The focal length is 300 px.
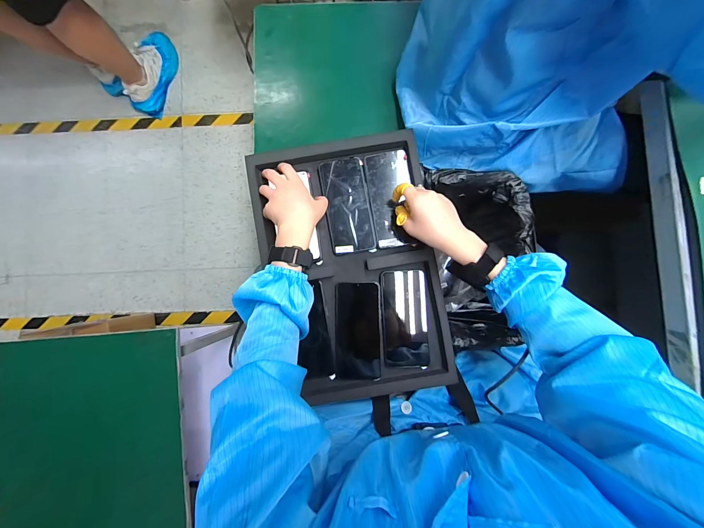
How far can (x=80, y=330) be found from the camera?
2.988ft

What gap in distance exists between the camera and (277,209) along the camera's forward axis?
1.449 feet

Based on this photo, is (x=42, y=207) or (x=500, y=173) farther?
(x=42, y=207)

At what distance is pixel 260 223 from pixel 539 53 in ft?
1.517

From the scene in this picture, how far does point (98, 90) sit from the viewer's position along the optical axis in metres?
1.157

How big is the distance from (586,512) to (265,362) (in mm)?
307

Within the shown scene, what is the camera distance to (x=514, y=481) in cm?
26.1

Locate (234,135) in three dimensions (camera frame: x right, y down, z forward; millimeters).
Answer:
(-443, -485, 1140)

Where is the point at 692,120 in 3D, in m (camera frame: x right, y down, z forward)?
(0.459, -0.194, 0.407)

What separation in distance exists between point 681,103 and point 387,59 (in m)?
0.569

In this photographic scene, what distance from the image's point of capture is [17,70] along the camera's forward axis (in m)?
1.248

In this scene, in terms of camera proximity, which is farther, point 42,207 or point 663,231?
point 42,207

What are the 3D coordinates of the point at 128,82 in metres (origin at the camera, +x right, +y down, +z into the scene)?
(-0.762, -0.620, 1.029)

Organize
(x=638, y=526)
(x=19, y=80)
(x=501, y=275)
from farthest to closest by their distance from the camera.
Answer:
1. (x=19, y=80)
2. (x=501, y=275)
3. (x=638, y=526)

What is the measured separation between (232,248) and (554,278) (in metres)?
1.002

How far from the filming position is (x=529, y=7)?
0.331 metres

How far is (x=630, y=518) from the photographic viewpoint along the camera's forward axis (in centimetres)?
22.6

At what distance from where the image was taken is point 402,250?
1.668ft

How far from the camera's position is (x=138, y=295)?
1.094m

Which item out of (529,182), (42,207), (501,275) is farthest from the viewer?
(42,207)

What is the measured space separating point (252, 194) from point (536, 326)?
45.8cm

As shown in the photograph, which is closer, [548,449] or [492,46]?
[548,449]

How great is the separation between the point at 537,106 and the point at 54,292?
5.158 ft
